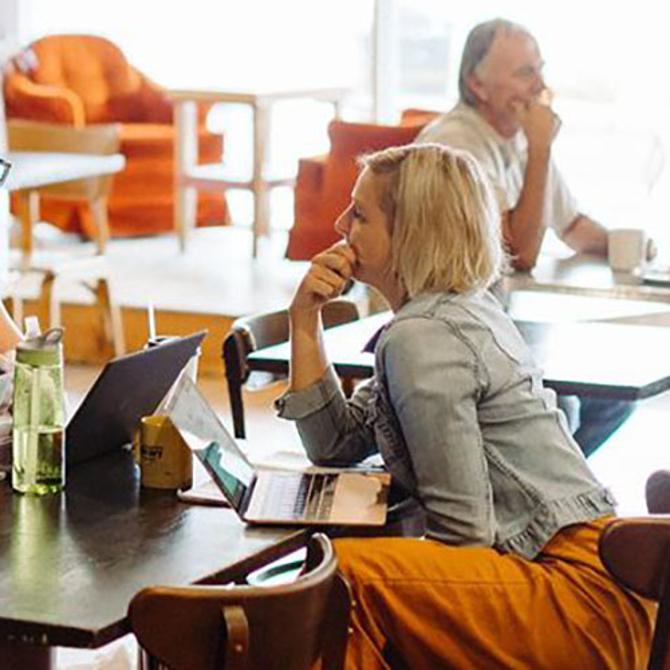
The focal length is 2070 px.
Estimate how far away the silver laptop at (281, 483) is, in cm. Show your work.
Edge pixels: (163, 409), (386, 521)
Physical size ≈ 36.3 cm
Apparent size = √((386 − 163)² + (521 − 409)²) = 250 px
Distance from the camera = focal length × physical size / apparent size = 2070 × 36.3 / 250 = 300.6 cm
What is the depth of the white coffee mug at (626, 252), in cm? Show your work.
Edge pixels: (607, 250), (652, 250)
Physical size ≈ 11.4 cm
Apparent size = 652 − 607 = 45 px
Distance from the camera = focal length × physical size / apparent size = 2070 × 11.4 / 45 = 524.4 cm
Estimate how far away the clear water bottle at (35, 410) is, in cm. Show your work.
Edge pixels: (40, 332), (37, 495)
Physical size ≈ 23.6 cm
Apparent size = √((40 − 37)² + (495 − 332)²) = 163 px
Distance from the camera = focal length × physical size / apparent size = 2070 × 23.6 / 163 = 299.7 cm
